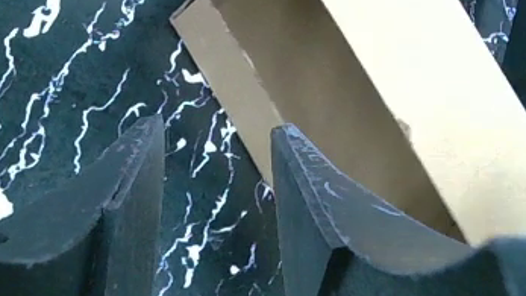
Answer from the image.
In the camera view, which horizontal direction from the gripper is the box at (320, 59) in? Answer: right
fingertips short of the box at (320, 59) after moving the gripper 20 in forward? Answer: nope
